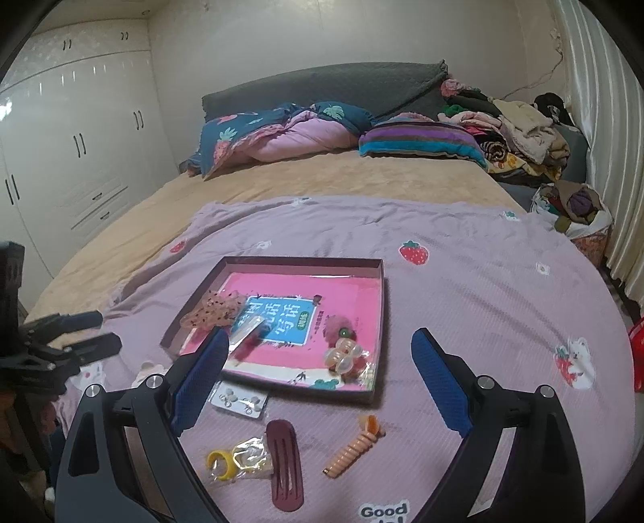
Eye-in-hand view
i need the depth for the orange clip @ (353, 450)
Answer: approx. 190 millimetres
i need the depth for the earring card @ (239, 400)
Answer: approx. 249 millimetres
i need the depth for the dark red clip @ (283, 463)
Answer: approx. 190 millimetres
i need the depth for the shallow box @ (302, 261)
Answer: approx. 428 millimetres
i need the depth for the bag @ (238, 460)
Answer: approx. 190 millimetres
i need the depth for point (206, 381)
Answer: approx. 84 millimetres
